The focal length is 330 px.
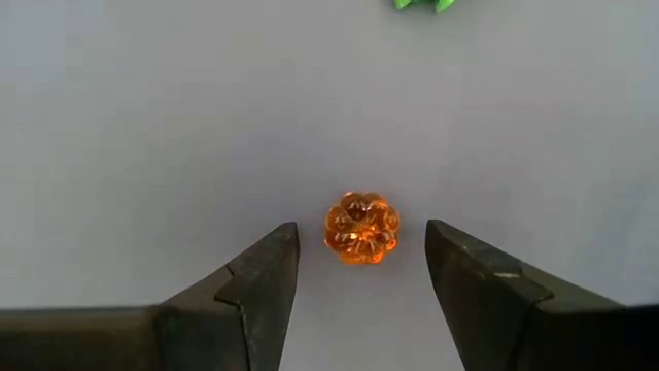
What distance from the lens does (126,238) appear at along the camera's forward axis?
0.10m

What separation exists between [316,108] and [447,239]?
53 mm

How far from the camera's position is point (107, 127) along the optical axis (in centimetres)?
9.4

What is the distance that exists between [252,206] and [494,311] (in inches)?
2.74

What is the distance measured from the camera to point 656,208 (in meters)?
0.12

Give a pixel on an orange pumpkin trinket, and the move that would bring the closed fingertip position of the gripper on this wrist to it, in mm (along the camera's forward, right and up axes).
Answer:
(361,228), offset (-10, -1, 6)

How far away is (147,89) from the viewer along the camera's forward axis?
9.4cm

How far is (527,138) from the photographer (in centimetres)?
10.8

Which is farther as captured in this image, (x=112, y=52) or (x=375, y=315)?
(x=375, y=315)

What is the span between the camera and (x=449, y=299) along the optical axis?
0.294 ft

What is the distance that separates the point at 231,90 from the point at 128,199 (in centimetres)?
4.4

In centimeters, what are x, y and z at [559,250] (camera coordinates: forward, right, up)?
(11.6, 8.1, -2.3)

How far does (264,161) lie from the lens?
10.0cm

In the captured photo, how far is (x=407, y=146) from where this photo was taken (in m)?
0.10

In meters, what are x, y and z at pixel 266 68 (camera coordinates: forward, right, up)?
(0.096, -0.018, 0.034)

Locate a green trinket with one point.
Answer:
(442,3)

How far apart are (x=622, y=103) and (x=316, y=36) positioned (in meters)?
0.10
